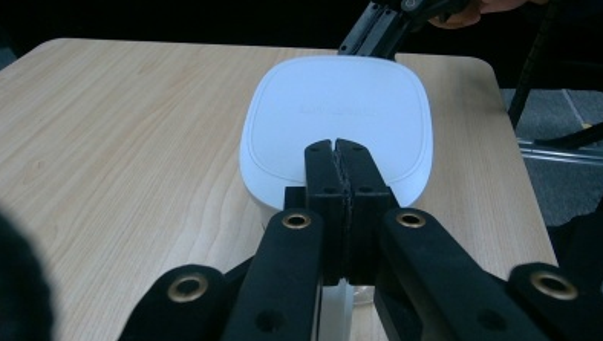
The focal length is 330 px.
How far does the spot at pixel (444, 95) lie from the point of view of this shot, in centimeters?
Estimated at 34.2 centimeters.
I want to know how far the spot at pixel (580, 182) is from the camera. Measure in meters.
Depth: 1.153 meters.
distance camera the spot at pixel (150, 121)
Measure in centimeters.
33.4 centimeters or so.
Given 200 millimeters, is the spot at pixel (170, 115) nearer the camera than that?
No.
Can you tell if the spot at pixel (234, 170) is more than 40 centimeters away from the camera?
No.
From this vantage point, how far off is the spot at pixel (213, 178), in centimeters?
That's 27.7 centimeters.
